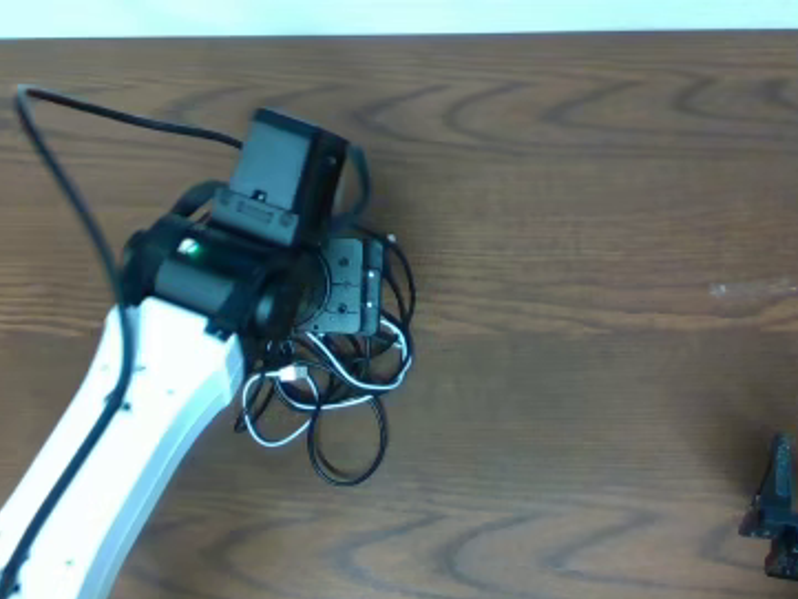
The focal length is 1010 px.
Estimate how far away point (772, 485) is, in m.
0.712
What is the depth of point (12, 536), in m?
0.435
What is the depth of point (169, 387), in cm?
47.5
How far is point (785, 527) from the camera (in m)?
0.706
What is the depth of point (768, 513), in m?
0.697
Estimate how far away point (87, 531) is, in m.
0.438
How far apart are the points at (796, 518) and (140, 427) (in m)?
0.465
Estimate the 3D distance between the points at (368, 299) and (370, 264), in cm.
2.5
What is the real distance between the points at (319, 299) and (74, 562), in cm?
28.0
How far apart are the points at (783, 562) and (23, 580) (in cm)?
52.5
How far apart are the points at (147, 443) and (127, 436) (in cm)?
0.9
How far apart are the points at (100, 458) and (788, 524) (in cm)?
48.4
